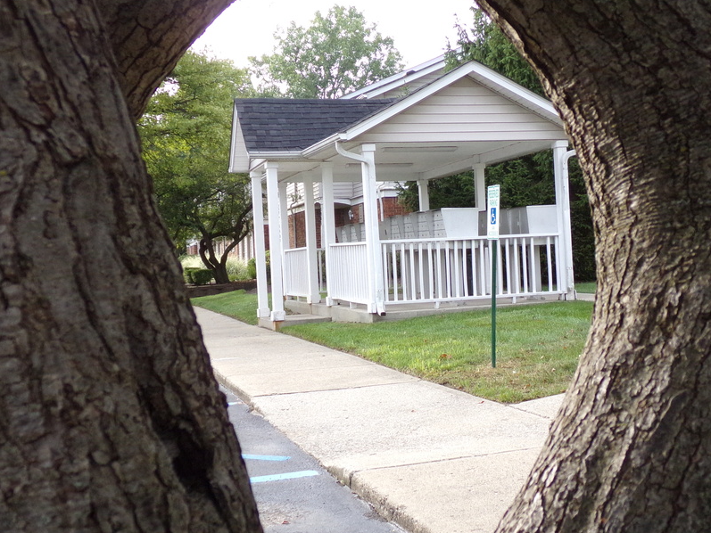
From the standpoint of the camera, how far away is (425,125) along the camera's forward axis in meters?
13.6

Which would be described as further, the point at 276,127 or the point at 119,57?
the point at 276,127

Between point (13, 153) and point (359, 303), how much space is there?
527 inches

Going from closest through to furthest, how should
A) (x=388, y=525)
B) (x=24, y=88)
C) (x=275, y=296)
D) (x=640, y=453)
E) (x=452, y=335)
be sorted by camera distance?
(x=24, y=88) < (x=640, y=453) < (x=388, y=525) < (x=452, y=335) < (x=275, y=296)

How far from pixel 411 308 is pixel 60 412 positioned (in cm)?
1355

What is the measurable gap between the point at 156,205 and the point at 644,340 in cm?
114

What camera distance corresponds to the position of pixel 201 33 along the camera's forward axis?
2155mm

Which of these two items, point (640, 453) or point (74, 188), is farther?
point (640, 453)

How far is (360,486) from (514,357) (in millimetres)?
4322

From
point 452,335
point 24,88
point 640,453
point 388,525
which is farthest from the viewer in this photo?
point 452,335

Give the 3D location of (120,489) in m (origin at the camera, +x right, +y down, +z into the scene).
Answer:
(-0.35, 0.33, 1.28)

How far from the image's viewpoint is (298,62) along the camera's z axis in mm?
64570

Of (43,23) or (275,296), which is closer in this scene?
(43,23)

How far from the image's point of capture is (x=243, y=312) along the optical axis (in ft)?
64.3

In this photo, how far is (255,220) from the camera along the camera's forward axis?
16.4 metres

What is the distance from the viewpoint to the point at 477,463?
5460mm

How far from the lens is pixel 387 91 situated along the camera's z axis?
2689 cm

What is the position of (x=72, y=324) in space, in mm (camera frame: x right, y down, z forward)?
(-417, 86, 1281)

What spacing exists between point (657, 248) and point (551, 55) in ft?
1.69

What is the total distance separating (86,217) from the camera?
131cm

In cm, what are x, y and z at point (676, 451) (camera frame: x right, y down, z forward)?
(68, 39, 183)

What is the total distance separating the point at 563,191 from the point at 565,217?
1.44 ft

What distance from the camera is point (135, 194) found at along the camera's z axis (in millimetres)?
1387
